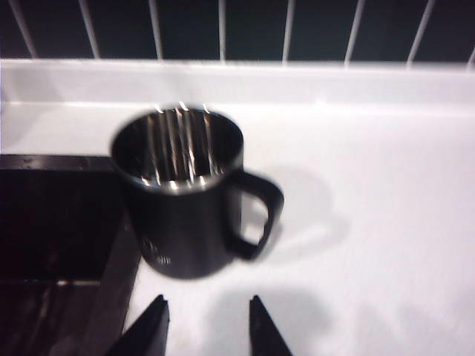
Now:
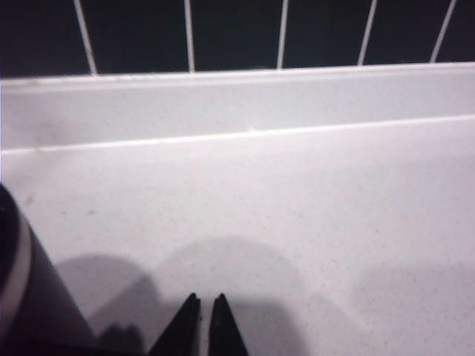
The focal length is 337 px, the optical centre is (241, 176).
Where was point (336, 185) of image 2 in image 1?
[376, 146]
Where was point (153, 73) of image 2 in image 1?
[259, 60]
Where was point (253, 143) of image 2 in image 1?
[321, 113]
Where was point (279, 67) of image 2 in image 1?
[347, 60]
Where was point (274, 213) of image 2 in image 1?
[329, 159]
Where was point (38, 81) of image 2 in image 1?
[189, 63]
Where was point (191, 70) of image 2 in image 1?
[284, 60]
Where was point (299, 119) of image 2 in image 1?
[358, 98]
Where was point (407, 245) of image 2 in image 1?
[414, 186]
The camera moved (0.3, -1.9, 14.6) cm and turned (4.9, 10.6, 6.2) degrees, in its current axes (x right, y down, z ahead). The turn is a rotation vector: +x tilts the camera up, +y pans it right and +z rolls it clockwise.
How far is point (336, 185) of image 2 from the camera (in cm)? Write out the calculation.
Match in image 1: (376, 146)
Lens distortion: small
Without the rotation = (376, 146) rotated by (-4.9, -10.6, -6.2) degrees = (305, 165)
Shift in x = 305 - 336 = -31 px
Pixels from centre = 305 - 241 = 64 px
Depth = (focal length · move right - pixels from centre · move ahead) / shift = (337 · 0.3 - 64 · 14.6) / (-31) = (101.1 - 934.4) / (-31) = -833.3 / (-31) = 26.9 cm
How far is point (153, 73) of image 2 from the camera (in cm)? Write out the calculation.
Match in image 1: (259, 60)
Lens distortion: small
Without the rotation = (259, 60) rotated by (-4.9, -10.6, -6.2) degrees = (186, 92)
Shift in x = 186 - 153 = 33 px
Pixels from centre = 186 - 241 = -55 px
Depth = (focal length · move right - pixels from centre · move ahead) / shift = (337 · 0.3 - (-55) · 14.6) / 33 = (101.1 - (-803)) / 33 = 904.1 / 33 = 27.4 cm
